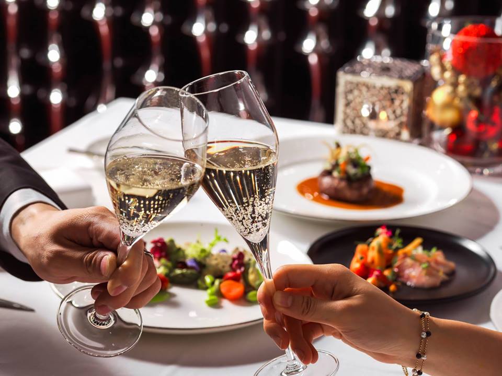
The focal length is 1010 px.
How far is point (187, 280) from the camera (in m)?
1.097
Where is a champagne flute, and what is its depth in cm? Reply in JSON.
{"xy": [141, 201], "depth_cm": 84.1}
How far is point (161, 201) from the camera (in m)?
0.843
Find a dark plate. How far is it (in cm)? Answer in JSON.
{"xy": [452, 248], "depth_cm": 118.4}
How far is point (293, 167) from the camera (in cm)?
148.9
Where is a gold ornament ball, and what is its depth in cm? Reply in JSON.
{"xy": [444, 107], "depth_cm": 145.3}
